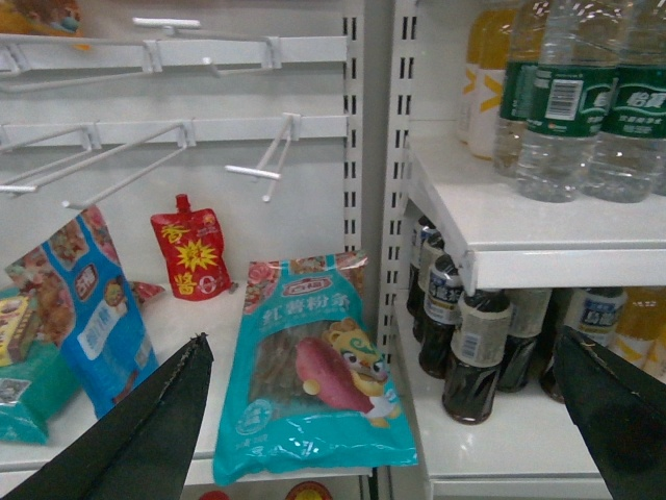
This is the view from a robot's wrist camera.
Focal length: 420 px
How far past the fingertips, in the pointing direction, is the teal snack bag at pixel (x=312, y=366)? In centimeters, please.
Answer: Roughly 27.6 centimetres ahead of the tips.
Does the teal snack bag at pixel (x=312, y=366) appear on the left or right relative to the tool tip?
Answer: The teal snack bag at pixel (x=312, y=366)? left.
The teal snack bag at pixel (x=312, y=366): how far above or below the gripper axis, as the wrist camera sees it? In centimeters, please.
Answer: Offset is 27.8 centimetres down.
